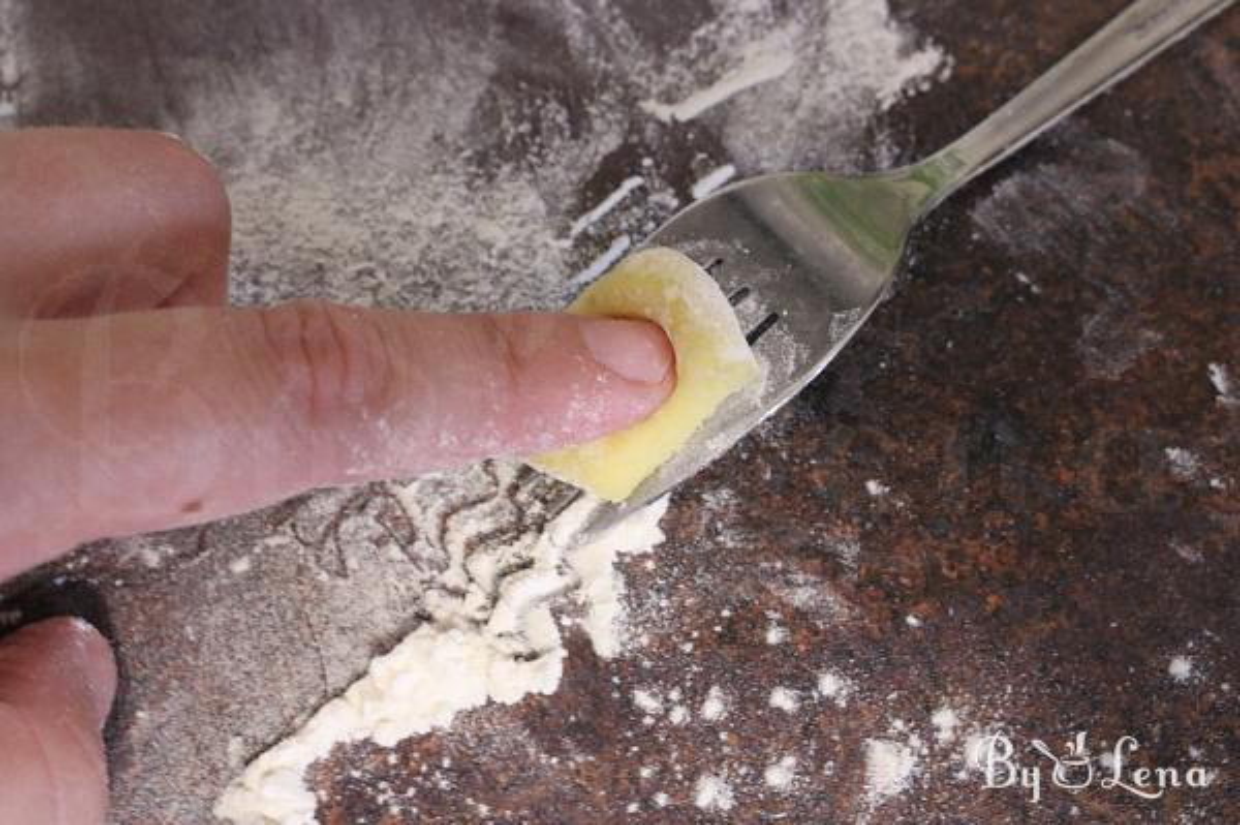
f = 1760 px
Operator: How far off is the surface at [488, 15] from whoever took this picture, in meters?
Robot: 0.246 meters or so.
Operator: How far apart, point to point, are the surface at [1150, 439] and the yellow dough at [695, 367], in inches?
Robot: Roughly 2.6 inches.
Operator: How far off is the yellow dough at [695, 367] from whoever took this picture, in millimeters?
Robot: Its depth is about 204 millimeters.
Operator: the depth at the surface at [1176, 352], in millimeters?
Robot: Close to 230 millimeters.
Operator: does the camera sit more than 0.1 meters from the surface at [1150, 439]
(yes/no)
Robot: yes
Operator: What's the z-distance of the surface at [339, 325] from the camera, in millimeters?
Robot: Close to 194 millimeters.
